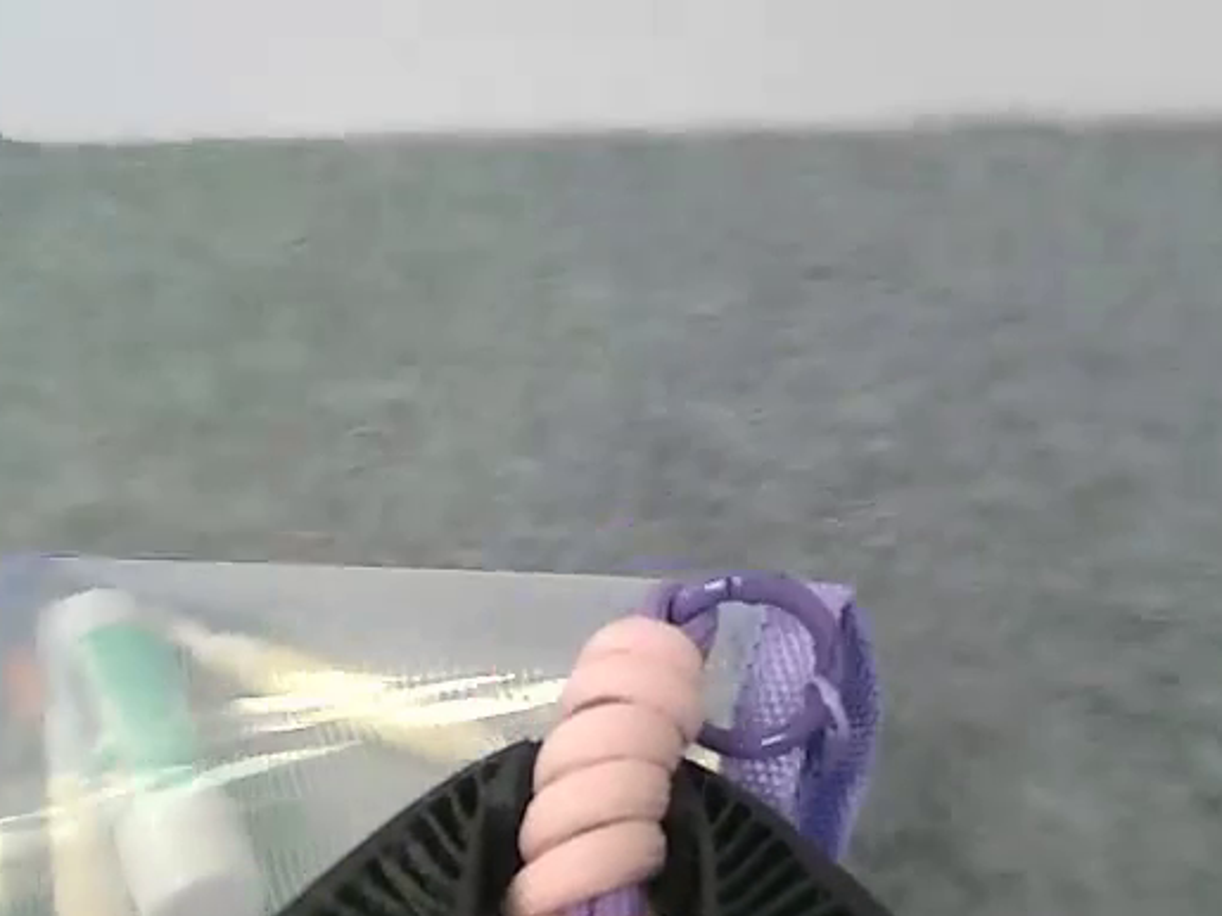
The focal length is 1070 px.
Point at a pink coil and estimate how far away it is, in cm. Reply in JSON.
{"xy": [592, 829], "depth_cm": 11.2}
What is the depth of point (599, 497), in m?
0.291
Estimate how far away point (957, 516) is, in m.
0.278
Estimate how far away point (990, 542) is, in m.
0.272
